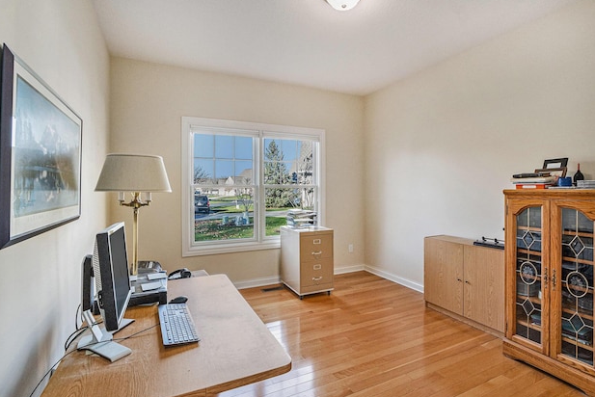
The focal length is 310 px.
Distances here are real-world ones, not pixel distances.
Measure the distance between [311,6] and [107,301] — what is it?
2.42 m

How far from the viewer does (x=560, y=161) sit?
242cm

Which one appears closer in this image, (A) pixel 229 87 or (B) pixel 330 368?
(B) pixel 330 368

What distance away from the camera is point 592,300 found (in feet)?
6.35

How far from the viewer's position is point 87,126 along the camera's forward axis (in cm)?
225

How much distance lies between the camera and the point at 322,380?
2.06m

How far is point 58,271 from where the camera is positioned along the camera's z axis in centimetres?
154

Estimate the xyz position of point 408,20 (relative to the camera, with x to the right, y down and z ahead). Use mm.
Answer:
(945, -1516, 2634)

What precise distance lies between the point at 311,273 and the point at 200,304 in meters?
2.20

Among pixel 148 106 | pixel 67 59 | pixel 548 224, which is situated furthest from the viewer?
pixel 148 106

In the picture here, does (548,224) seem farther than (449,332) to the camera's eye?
No

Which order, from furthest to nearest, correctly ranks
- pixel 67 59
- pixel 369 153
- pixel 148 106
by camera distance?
pixel 369 153
pixel 148 106
pixel 67 59

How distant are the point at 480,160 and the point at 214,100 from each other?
304 centimetres

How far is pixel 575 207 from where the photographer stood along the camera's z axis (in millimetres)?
1994

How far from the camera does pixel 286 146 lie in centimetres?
428

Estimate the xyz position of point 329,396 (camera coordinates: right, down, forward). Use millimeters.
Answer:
(196, 1219, 1898)

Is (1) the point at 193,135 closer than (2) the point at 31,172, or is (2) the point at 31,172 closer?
(2) the point at 31,172

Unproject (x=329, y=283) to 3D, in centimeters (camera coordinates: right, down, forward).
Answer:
(38, 103, 371)

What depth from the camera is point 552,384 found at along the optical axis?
200cm

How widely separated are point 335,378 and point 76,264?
181 centimetres

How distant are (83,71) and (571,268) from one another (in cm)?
355

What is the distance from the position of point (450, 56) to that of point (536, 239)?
7.04 ft

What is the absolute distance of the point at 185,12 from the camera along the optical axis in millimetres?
2508
